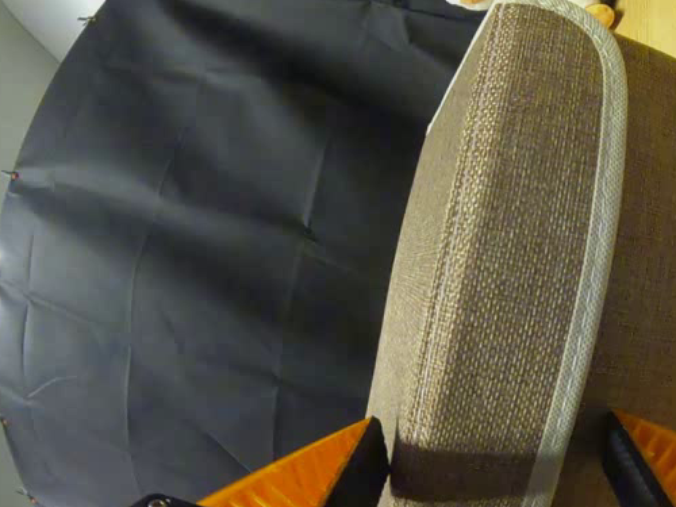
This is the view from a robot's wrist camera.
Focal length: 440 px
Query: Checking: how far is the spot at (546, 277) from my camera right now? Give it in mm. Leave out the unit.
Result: 110
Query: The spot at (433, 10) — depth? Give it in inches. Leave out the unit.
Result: 33.1
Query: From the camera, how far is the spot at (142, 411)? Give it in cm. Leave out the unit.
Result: 95.8
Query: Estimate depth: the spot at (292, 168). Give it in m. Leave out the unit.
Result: 0.968
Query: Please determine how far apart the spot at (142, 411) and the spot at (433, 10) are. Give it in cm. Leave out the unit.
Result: 125.6
